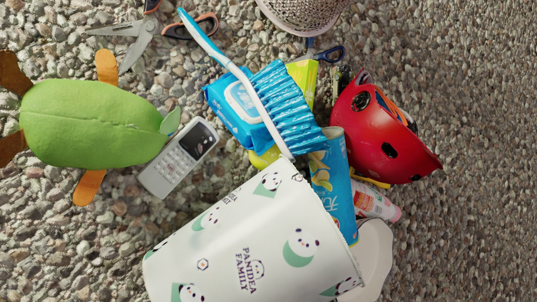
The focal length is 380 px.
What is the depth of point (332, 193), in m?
0.645
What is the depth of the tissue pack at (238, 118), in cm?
65.7
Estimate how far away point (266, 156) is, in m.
0.662
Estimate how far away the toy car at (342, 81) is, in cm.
80.3
